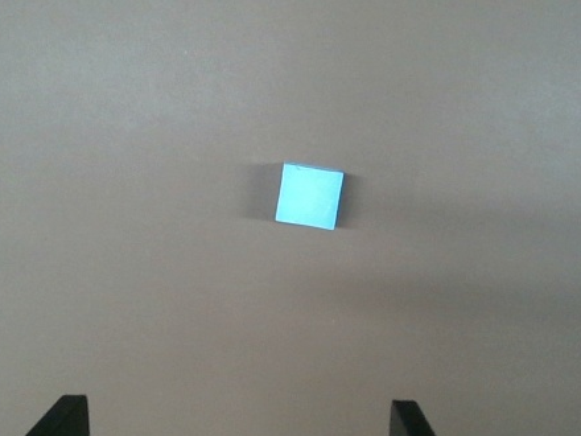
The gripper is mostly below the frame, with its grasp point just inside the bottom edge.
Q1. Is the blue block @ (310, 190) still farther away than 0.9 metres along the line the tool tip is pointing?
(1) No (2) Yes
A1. (1)

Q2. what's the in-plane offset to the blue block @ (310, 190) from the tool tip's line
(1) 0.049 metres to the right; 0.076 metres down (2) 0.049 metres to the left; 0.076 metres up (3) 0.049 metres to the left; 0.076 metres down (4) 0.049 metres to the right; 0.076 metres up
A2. (4)

